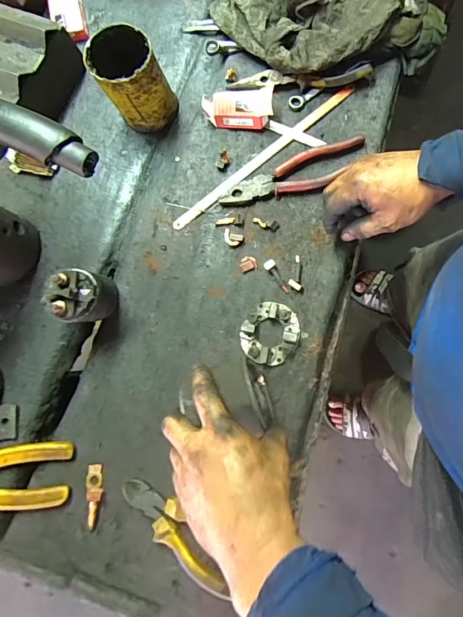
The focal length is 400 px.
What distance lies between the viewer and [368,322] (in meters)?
1.238

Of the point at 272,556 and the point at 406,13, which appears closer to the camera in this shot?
the point at 272,556

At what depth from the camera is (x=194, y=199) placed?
51.8cm

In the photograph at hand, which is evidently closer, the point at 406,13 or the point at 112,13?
the point at 406,13

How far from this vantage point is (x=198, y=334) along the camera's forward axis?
0.514m

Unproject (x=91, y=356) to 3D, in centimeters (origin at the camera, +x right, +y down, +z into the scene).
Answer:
(-15.7, 4.7, 52.8)

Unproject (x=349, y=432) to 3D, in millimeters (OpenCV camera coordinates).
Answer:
(343, 333, 1205)

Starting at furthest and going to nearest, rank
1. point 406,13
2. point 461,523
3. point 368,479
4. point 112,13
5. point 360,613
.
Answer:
point 368,479 > point 112,13 > point 406,13 > point 461,523 > point 360,613

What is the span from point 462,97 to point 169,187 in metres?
1.613

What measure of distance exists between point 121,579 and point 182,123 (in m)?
0.515

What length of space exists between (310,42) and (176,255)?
32.8 centimetres

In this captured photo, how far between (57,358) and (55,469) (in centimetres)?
11.4

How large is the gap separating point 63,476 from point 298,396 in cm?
26.6

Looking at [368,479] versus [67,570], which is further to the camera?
[368,479]

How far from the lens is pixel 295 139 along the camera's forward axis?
1.641 ft

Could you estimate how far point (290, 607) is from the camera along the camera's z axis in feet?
1.000

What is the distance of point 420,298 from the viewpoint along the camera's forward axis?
581mm

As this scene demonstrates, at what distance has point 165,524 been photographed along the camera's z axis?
48.4 centimetres

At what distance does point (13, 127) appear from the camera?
0.938ft

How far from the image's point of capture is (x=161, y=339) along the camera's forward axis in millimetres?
517

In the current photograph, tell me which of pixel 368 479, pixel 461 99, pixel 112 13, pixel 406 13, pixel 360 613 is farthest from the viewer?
pixel 461 99

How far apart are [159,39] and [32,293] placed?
0.382 metres

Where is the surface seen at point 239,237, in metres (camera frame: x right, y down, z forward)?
(0.012, -0.092, 0.500)
